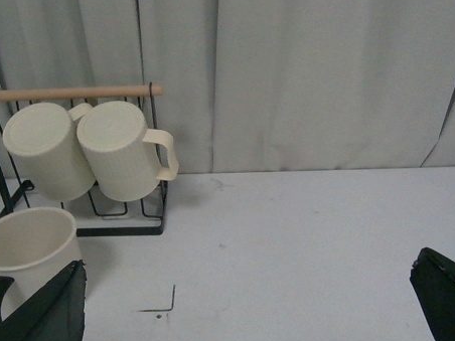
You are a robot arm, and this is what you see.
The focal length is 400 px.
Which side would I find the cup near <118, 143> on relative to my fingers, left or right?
left

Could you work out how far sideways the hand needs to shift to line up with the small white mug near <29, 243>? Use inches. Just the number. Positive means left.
7.8

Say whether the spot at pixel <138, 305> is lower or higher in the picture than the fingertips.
lower

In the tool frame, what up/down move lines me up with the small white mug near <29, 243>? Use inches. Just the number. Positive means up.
-8.6

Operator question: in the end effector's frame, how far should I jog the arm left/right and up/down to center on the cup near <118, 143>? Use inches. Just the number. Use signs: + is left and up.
[3.8, -4.5]

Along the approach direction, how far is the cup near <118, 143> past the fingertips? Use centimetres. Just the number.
30.4

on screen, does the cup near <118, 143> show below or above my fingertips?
above

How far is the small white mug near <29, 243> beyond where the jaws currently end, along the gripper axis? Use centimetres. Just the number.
26.4

